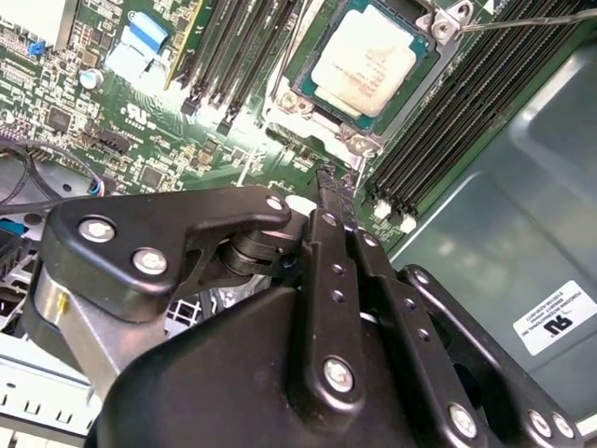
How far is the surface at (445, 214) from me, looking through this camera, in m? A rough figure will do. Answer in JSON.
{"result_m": 0.23}
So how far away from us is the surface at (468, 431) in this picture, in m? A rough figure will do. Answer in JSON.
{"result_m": 0.06}
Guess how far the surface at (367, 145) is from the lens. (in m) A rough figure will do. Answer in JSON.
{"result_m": 0.21}
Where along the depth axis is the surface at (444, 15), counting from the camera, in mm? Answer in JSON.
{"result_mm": 177}
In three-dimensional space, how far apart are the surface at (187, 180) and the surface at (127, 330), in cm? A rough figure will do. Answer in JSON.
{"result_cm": 17}
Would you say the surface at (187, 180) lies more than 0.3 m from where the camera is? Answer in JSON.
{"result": false}
